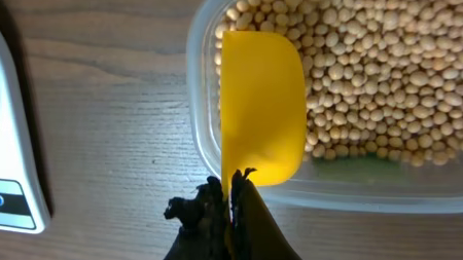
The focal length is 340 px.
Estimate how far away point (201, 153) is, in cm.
17.0
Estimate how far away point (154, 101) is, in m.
0.24
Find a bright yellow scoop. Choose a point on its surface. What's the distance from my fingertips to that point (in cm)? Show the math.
Where the fingertips would meet: at (216, 211), depth ≈ 9.5 cm
Bright yellow scoop: at (262, 80), depth ≈ 11.3 cm
Forward = object depth − fingertip depth = 11.3 − 9.5 = 1.8 cm
Right of the fingertips ≈ 1.6 cm
Down from the fingertips ≈ -3.8 cm
Distance = √(forward² + right² + down²) = √(1.8² + 1.6² + (-3.8)²) = 4.5 cm
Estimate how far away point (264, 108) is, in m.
0.11
